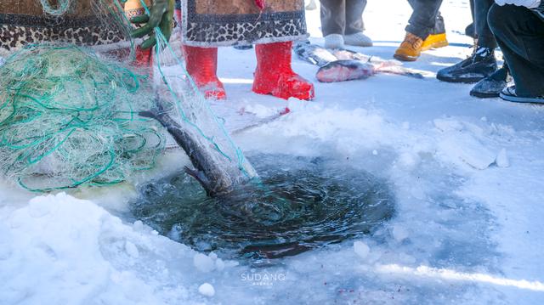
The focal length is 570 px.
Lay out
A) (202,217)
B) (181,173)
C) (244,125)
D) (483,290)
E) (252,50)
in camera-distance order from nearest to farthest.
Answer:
(483,290)
(202,217)
(181,173)
(244,125)
(252,50)

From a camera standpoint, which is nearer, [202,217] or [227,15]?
[202,217]

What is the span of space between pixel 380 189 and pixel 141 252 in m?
1.00

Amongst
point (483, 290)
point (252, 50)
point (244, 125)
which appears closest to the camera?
point (483, 290)

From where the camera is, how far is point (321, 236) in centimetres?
188

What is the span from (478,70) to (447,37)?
2.14m

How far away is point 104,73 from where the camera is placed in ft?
8.39

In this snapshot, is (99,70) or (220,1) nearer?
(99,70)

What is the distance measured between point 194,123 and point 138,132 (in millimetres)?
341

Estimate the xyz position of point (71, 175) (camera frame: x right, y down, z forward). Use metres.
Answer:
(-0.76, 0.09, 2.18)

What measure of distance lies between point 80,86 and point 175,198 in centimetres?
66

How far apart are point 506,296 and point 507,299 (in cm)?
2

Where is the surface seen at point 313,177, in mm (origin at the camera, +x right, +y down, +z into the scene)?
(173, 103, 2400)

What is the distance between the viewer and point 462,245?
1.79 meters

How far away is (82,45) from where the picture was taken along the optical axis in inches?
109

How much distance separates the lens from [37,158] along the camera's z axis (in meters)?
2.18

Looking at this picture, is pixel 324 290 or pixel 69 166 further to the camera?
pixel 69 166

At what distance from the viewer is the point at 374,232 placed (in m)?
1.90

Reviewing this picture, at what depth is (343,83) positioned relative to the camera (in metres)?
4.00

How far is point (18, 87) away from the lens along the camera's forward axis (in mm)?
2320

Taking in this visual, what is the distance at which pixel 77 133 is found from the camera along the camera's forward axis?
7.34 ft

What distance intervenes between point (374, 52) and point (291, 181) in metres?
3.22

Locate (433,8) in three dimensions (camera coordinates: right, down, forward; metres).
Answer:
(1.37, -1.22, 4.85)
